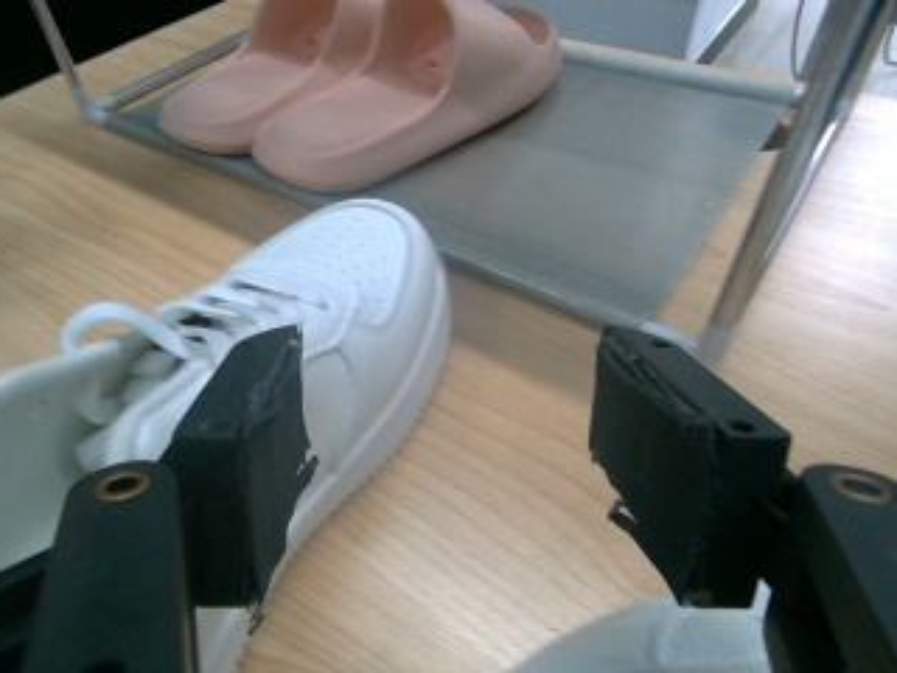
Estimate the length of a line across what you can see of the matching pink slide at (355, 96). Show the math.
Physical size ~ 25.4 cm
Edges: (172, 96), (539, 96)
Size in pixels = 539 - 172 = 367 px
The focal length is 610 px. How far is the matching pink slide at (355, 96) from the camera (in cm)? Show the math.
Distance from the camera = focal length * physical size / size in pixels = 610 * 25.4 / 367 = 42.2 cm
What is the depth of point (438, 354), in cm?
26.0
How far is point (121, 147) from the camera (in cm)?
44.9
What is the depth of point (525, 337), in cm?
28.6
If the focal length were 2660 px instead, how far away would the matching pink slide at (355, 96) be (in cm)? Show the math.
Distance from the camera = focal length * physical size / size in pixels = 2660 * 25.4 / 367 = 184.1 cm
